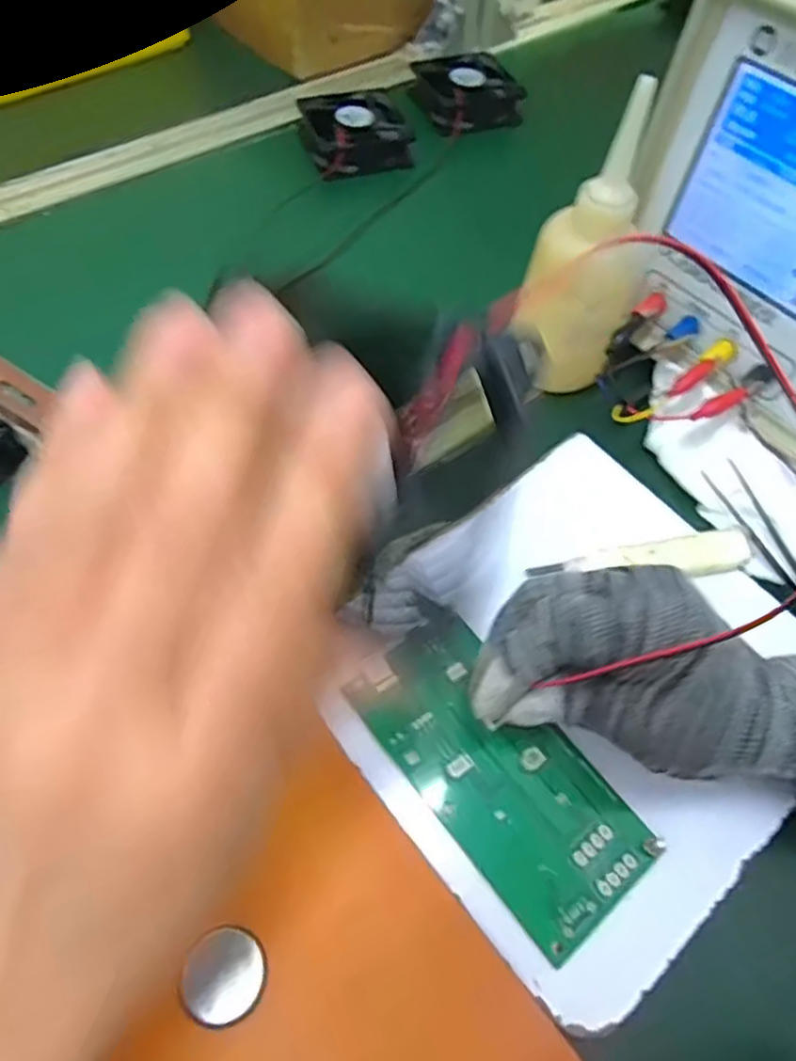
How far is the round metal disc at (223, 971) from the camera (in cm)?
23.6
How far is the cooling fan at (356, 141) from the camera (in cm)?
54.8
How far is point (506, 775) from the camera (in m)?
0.28
